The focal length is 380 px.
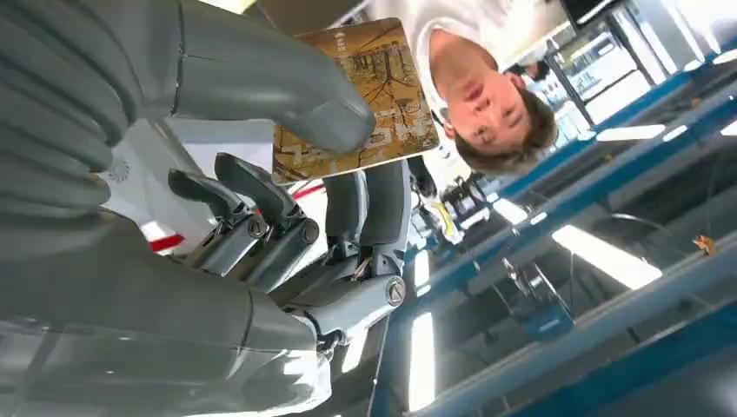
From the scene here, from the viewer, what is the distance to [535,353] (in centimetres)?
223.5

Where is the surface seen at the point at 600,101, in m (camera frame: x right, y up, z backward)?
(2.763, 1.320, -4.460)

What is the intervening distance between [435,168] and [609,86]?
12.060 ft

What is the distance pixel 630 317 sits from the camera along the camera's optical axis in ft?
6.976

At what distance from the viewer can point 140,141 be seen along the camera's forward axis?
146.9cm

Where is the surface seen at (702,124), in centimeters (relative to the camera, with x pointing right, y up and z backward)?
(293.5, 76.5, -327.6)

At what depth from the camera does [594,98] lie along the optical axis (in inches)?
175.78

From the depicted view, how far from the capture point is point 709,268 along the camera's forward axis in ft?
6.513

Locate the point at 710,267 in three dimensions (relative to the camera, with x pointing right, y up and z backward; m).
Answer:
(1.819, -0.297, -1.983)

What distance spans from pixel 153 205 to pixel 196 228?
17.7cm

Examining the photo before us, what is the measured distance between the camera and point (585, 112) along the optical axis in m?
4.499

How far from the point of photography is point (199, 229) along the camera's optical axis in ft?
4.691

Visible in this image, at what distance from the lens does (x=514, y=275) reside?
87.12 inches

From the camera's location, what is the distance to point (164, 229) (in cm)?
143.1
